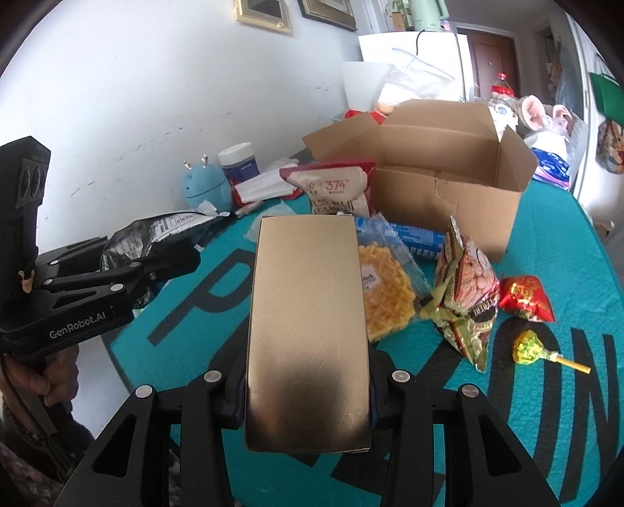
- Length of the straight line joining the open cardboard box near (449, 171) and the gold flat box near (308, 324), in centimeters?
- Around 42.9 centimeters, point to point.
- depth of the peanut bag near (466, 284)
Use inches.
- 5.0 inches.
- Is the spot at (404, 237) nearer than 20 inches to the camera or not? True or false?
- True.
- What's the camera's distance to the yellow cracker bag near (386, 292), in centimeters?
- Approximately 17.4 centimeters.
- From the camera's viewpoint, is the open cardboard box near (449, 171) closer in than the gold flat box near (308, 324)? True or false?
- False.
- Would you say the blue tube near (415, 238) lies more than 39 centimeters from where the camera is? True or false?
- False.
